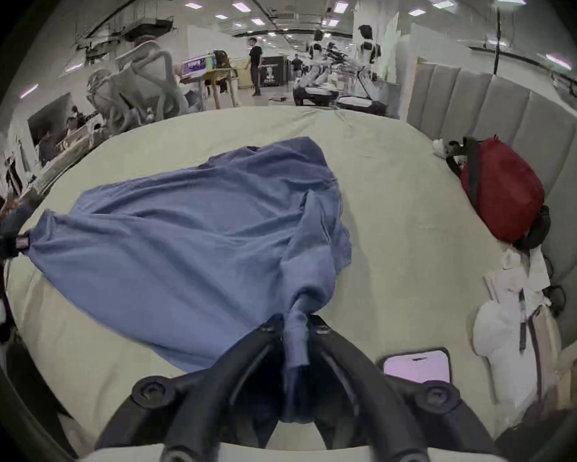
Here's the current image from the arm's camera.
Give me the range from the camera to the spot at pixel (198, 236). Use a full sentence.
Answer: Along the camera's viewing axis, the spot at pixel (198, 236) is 20.7 cm out.
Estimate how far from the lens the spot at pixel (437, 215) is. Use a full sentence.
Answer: Looking through the camera, the spot at pixel (437, 215) is about 25.3 cm away.
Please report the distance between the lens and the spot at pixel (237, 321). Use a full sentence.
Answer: Relative to the camera, the spot at pixel (237, 321) sits at a depth of 14.0 cm.
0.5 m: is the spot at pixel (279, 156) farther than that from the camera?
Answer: no
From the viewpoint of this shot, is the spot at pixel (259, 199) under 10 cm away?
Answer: no
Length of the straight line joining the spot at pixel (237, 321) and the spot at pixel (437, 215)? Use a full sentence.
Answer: The spot at pixel (437, 215) lies at a distance from the spot at pixel (237, 321) of about 32.9 cm.
